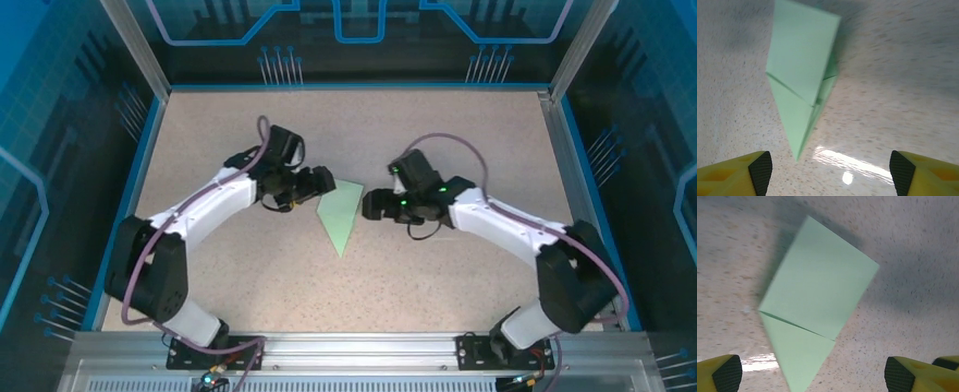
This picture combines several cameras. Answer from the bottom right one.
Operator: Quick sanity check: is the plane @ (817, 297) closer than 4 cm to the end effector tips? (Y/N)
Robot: N.
